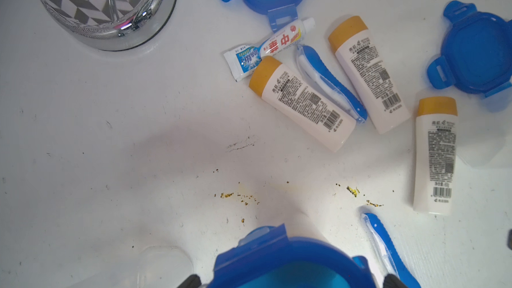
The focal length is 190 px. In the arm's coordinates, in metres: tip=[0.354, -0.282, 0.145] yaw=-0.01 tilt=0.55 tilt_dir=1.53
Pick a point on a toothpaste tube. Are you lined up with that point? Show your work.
Toothpaste tube: at (243, 58)
Spot straight below the gripper: (281, 228)
Offset right in the picture ~ -0.042 m
Offset up in the picture ~ 0.182 m
Picture right, in the arm's axes = (cos(yaw), sin(yaw)) = (cos(-0.01), sin(-0.01)) = (1.000, -0.010)
Picture up, in the arm's axes = (-sin(yaw), cos(yaw)) = (0.010, 1.000)
Move = offset right * picture right + offset up * picture up = -0.042 * (1.000, -0.010) + 0.182 * (0.010, 1.000) = (-0.040, 0.182) m
Target = tip + move = (0.354, -0.282) + (-0.040, 0.182) = (0.314, -0.100) m
Distance to move = sqrt((-0.040)**2 + 0.182**2) = 0.186 m
Lined up (within 0.02 m)? 0.186 >= 0.02, so no
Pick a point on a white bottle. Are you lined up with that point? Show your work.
White bottle: at (352, 43)
Spot straight below the gripper: (281, 228)
Offset right in the picture ~ 0.076 m
Offset up in the picture ~ 0.190 m
Picture right, in the arm's axes = (cos(yaw), sin(yaw)) = (cos(-0.01), sin(-0.01)) = (1.000, -0.010)
Picture up, in the arm's axes = (-sin(yaw), cos(yaw)) = (0.010, 1.000)
Move = offset right * picture right + offset up * picture up = 0.076 * (1.000, -0.010) + 0.190 * (0.010, 1.000) = (0.078, 0.189) m
Target = tip + move = (0.354, -0.282) + (0.078, 0.189) = (0.432, -0.093) m
Distance to move = sqrt(0.078**2 + 0.189**2) = 0.204 m
Lined up (within 0.02 m)? 0.204 >= 0.02, so no
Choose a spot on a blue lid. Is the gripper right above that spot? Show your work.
Blue lid: at (477, 61)
Spot straight below the gripper: (281, 228)
Offset right in the picture ~ 0.220 m
Offset up in the picture ~ 0.179 m
Picture right, in the arm's axes = (cos(yaw), sin(yaw)) = (cos(-0.01), sin(-0.01)) = (1.000, -0.010)
Picture up, in the arm's axes = (-sin(yaw), cos(yaw)) = (0.010, 1.000)
Move = offset right * picture right + offset up * picture up = 0.220 * (1.000, -0.010) + 0.179 * (0.010, 1.000) = (0.222, 0.177) m
Target = tip + move = (0.354, -0.282) + (0.222, 0.177) = (0.576, -0.105) m
Distance to move = sqrt(0.222**2 + 0.177**2) = 0.284 m
Lined up (within 0.02 m)? 0.284 >= 0.02, so no
